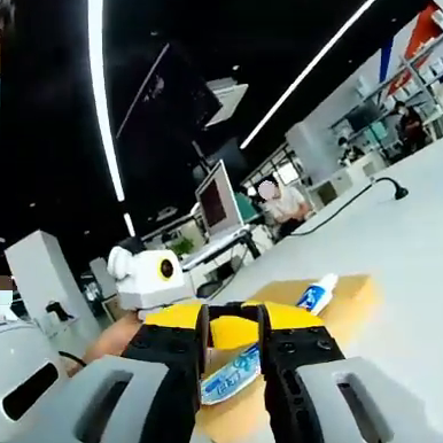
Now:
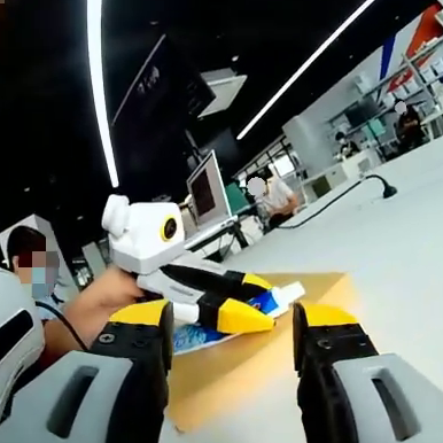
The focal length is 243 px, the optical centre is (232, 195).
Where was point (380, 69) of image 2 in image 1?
[379, 72]
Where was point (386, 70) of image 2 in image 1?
[385, 73]
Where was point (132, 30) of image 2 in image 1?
[135, 40]
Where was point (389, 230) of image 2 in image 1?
[411, 209]
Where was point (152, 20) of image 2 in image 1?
[153, 30]
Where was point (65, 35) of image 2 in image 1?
[70, 48]
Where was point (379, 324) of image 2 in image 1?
[425, 271]
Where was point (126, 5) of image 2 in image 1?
[129, 17]
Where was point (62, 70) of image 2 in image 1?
[67, 83]
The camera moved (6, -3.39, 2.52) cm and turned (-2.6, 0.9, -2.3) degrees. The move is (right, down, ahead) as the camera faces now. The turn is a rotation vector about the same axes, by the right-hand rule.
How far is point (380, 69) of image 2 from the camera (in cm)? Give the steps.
Same point in image 1: (379, 72)
Lens distortion: too large to triangulate
Depth by eye: about 450.3 cm
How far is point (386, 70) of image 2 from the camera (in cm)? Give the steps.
Same point in image 1: (385, 73)
Lens distortion: too large to triangulate
Depth by eye: about 440.1 cm
